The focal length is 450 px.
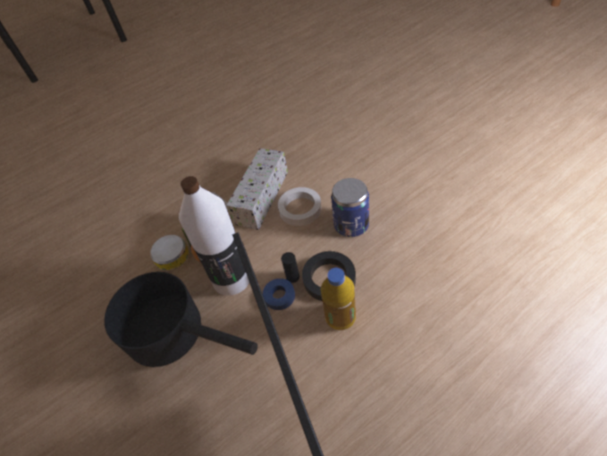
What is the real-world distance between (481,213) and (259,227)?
522 mm

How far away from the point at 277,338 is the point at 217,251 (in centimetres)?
46.9

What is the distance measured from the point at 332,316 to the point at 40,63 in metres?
1.662

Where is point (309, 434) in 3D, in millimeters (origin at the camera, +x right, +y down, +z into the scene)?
(5, 165, 359)

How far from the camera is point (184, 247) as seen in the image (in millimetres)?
1040

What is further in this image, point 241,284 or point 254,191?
point 254,191

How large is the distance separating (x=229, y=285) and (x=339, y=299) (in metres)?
0.262

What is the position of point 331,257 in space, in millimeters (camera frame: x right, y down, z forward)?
(61, 64, 985)

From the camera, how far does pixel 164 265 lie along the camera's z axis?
102.1cm

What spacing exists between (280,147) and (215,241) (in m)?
0.513

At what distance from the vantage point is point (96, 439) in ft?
2.687

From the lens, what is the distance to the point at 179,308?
3.179 ft

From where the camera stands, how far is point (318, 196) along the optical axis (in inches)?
43.41

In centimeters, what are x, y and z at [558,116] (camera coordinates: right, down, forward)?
(68.6, -30.0, 121.6)

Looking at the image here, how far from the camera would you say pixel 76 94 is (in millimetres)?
1588

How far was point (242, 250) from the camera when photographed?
48.2 centimetres

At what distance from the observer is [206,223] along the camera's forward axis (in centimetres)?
79.9

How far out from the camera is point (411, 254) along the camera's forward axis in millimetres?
994

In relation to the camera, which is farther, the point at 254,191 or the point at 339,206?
the point at 254,191

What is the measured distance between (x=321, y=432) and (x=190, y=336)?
0.312 meters
